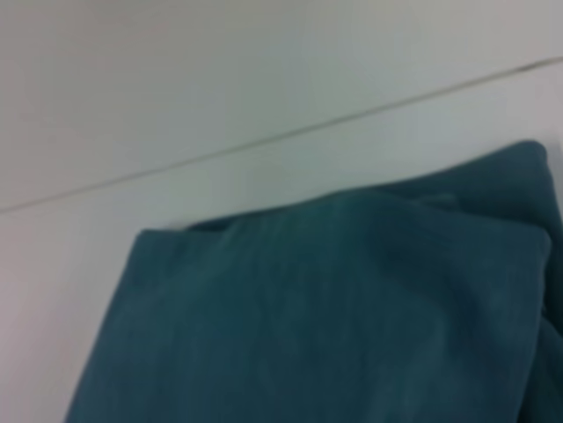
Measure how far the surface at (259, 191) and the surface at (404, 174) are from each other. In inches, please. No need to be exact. 4
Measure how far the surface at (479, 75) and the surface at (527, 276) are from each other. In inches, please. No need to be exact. 5
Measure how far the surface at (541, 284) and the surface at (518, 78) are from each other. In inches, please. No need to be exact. 5
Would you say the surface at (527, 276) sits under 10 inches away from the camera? yes
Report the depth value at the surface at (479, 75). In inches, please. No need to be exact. 12
